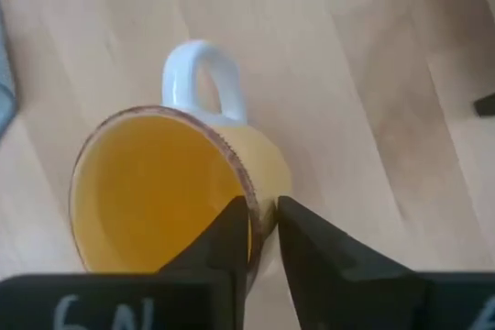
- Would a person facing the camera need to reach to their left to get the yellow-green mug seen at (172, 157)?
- no
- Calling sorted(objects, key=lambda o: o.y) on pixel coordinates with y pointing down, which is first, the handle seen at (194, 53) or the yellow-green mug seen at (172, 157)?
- the handle
